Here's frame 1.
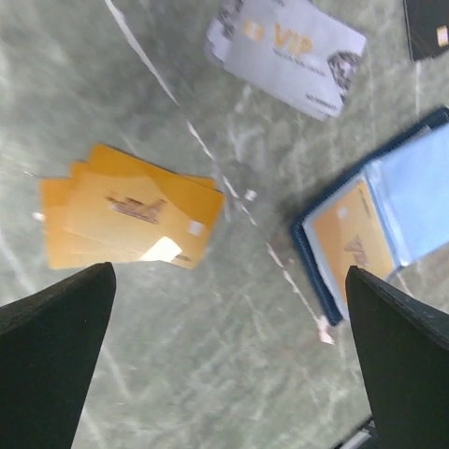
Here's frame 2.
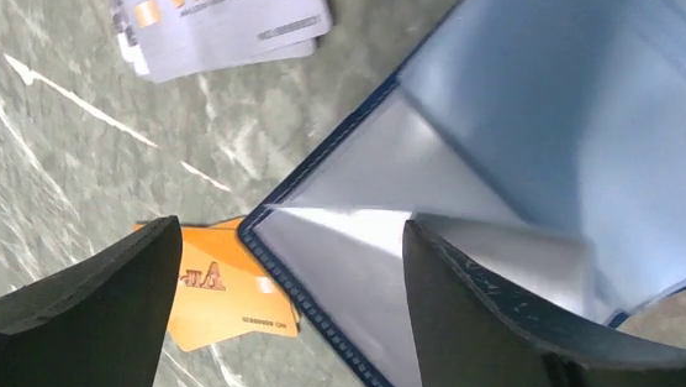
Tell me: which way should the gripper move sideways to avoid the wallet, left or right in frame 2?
Left
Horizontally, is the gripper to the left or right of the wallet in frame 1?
Left
